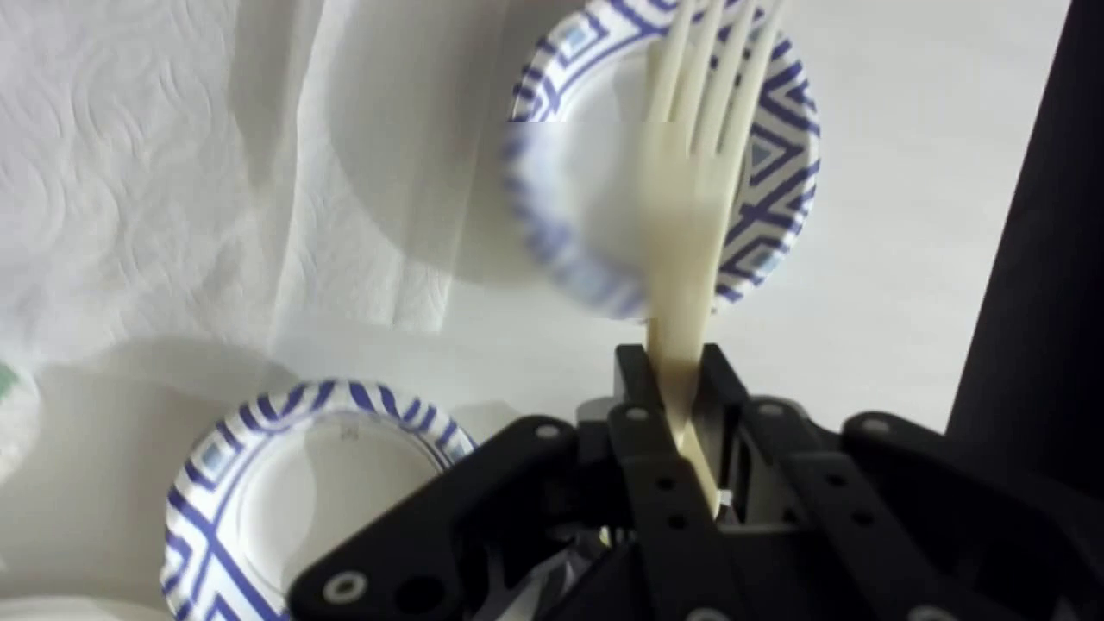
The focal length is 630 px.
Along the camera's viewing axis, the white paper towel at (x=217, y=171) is 274 millimeters out.
